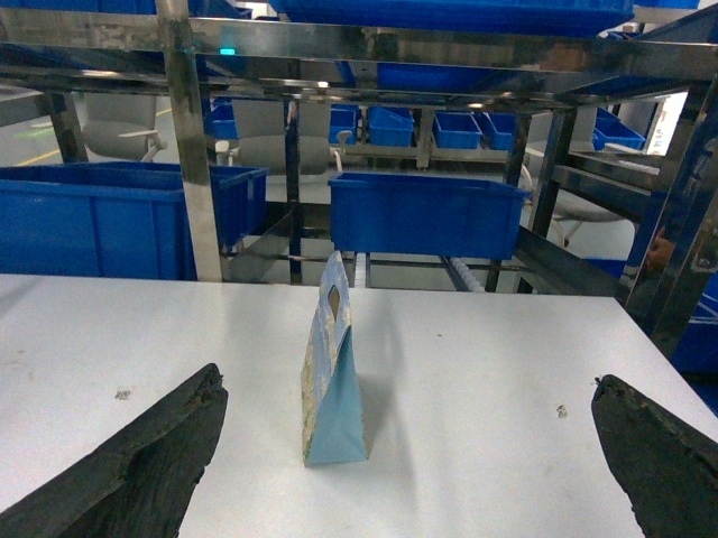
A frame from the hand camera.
I want the depth gap: how far behind pixel (75,521) is pixel (370,231)?
Options: 0.70 m | 1.00 m | 0.49 m
1.00 m
What is the distance between pixel (524,471) and pixel (182,157), measured point to point?
Options: 1.01 m | 0.54 m
0.54 m
What is the depth value of pixel (482,386)?
Options: 0.24 m | 0.50 m
0.50 m
What's the range from the camera to pixel (524,471)?
Options: 0.59 m | 0.40 m
0.40 m
So how far away from us is pixel (122,521) in this picture?
Options: 0.03 m | 0.01 m | 0.02 m | 0.07 m
0.07 m
Depth of pixel (182,157) from the viewer?
Options: 1.26 m | 0.59 m | 0.27 m
0.59 m
